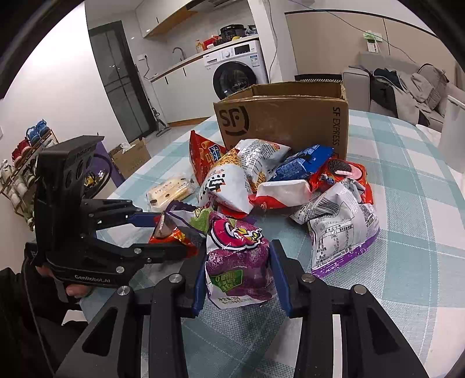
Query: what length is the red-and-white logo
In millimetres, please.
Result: 32 mm
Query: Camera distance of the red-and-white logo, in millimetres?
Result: 109 mm
